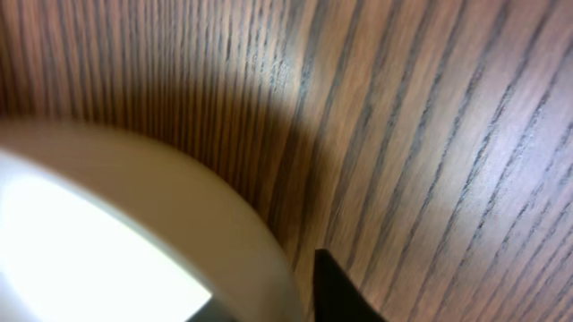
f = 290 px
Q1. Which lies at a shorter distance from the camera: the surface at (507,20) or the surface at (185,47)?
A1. the surface at (507,20)

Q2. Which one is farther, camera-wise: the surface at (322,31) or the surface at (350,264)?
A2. the surface at (350,264)

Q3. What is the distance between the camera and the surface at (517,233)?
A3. approx. 10.0 centimeters

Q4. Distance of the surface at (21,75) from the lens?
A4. approx. 11.6 centimeters

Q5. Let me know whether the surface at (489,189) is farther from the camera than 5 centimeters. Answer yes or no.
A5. yes

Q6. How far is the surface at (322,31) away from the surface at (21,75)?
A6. approx. 12.0 centimeters

